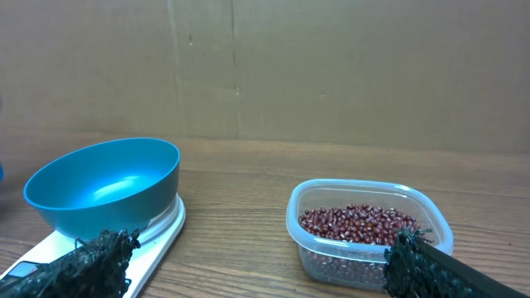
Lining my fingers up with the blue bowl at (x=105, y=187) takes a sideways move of 22.8 cm to the left.
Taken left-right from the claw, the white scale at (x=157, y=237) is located 12.7 cm to the left.
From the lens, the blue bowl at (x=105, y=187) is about 38.5 cm away.
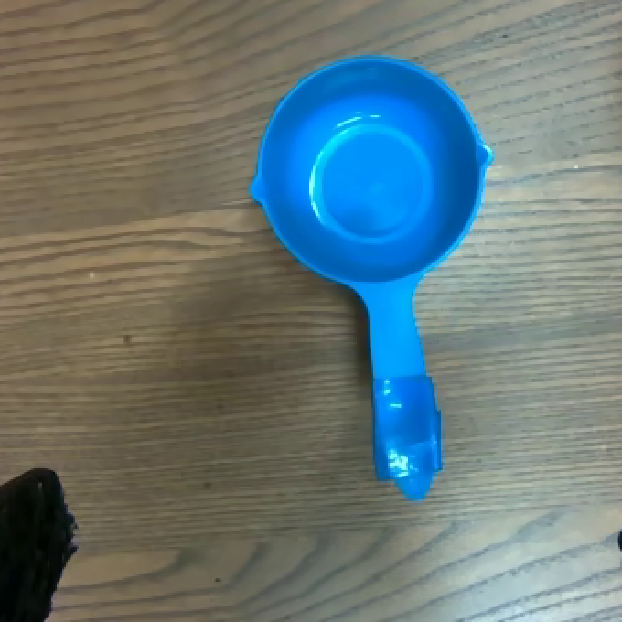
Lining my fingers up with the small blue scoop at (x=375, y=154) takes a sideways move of 0.8 cm to the right.
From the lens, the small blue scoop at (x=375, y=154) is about 26.8 cm away.
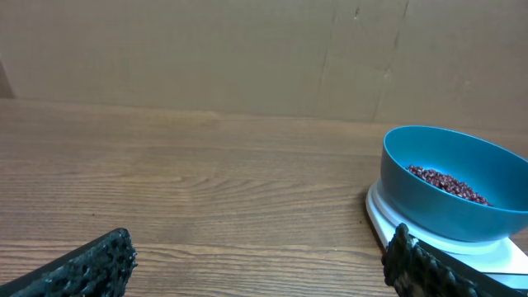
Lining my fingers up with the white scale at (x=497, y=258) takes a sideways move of 24.8 cm to the right.
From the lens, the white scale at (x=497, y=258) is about 28.3 cm away.
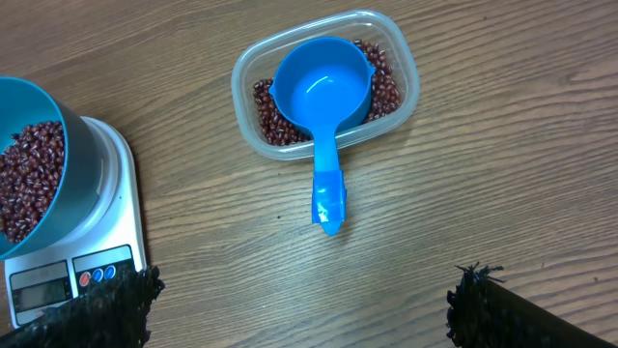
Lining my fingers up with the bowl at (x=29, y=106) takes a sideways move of 28.3 cm to the left.
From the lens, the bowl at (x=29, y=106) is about 31.6 cm away.
